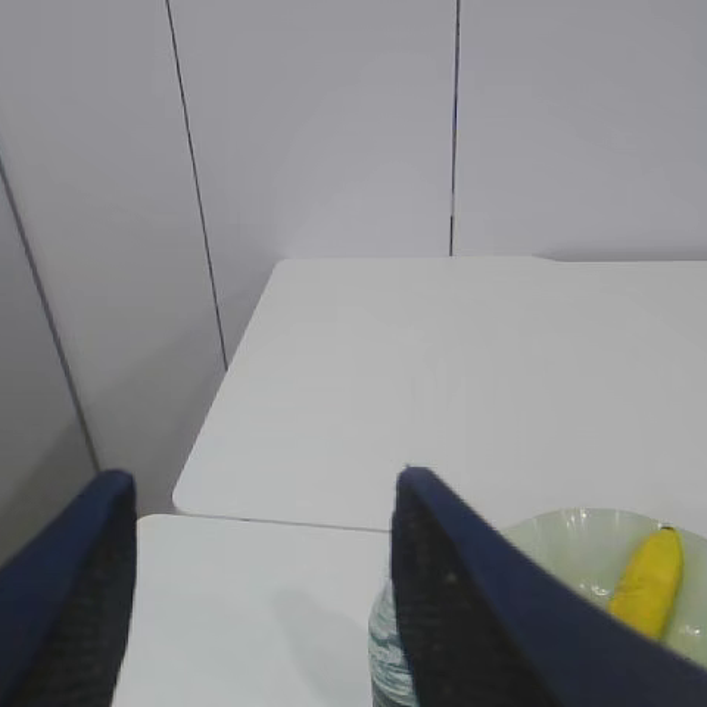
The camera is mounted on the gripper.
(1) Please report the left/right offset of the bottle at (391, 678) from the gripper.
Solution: right: 8.2 cm
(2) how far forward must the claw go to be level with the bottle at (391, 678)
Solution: ~23.6 cm
